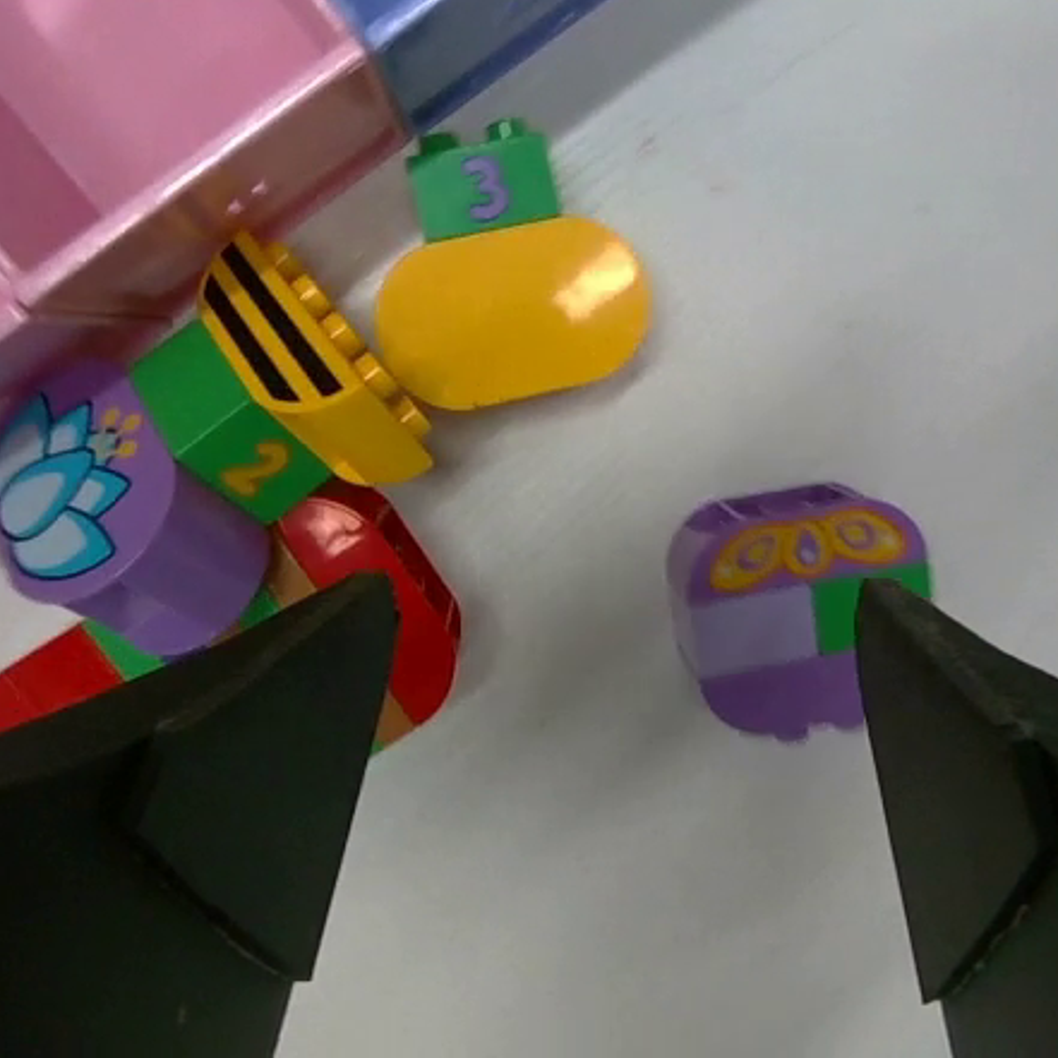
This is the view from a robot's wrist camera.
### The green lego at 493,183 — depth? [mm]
The camera is 212 mm from the green lego at 493,183.

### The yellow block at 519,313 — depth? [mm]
The camera is 217 mm from the yellow block at 519,313.

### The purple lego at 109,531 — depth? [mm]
The camera is 180 mm from the purple lego at 109,531.

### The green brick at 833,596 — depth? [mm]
The camera is 238 mm from the green brick at 833,596.

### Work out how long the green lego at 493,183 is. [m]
It comes to about 0.031 m.

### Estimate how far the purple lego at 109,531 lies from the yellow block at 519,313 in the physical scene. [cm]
Best guess: 9.6 cm.

